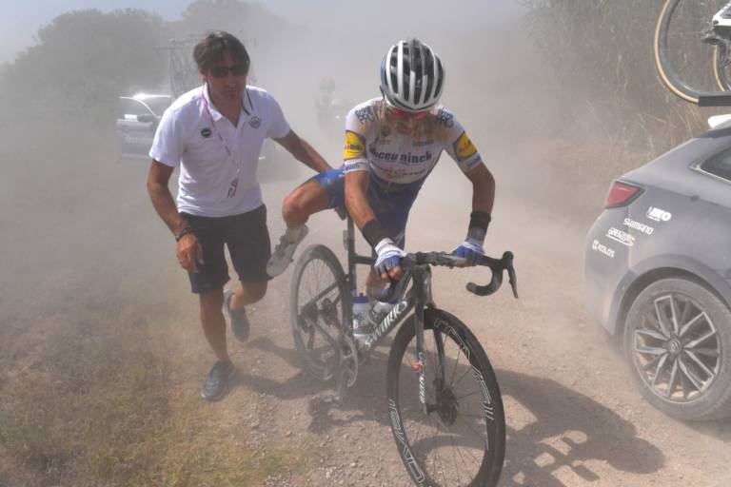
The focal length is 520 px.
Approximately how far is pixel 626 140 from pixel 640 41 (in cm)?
168

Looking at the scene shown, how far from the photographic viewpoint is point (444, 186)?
9227mm

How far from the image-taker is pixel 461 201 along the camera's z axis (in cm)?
831

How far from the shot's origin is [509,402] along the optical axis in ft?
11.1

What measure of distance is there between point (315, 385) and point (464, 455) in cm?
129

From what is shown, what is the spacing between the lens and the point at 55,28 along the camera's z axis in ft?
87.7

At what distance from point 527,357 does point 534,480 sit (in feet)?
4.13

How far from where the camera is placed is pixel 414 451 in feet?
9.05

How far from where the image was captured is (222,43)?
9.36 ft

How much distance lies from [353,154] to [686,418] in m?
2.42

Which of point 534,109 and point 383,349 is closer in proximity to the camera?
point 383,349

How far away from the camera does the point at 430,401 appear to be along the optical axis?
265 cm

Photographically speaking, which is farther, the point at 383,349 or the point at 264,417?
the point at 383,349

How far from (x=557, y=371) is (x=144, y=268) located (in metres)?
4.54

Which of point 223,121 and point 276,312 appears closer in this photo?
point 223,121

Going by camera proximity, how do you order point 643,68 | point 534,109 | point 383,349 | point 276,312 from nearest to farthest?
point 383,349
point 276,312
point 643,68
point 534,109

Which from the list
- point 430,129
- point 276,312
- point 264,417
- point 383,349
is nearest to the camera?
point 430,129

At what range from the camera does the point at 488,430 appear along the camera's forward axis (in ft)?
7.39

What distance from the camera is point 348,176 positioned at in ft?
8.95

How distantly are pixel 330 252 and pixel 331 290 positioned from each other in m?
0.26

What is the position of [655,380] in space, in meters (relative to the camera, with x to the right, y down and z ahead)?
(1.76, 0.83, 3.13)

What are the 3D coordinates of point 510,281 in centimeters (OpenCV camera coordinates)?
(66, 17, 236)

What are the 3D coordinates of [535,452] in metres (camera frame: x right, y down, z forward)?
(0.97, 1.19, 2.94)
